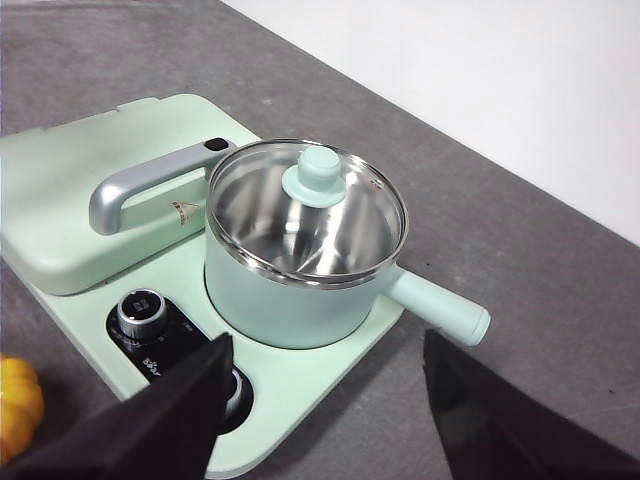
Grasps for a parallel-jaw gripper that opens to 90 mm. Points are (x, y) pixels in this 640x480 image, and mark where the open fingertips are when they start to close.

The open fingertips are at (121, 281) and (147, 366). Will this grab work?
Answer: Yes

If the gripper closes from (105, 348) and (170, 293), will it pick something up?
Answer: No

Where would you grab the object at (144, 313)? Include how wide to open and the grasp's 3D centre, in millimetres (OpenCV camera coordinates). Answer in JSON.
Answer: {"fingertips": [[127, 281], [158, 360]], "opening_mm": 77, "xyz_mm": [-140, 61, 342]}

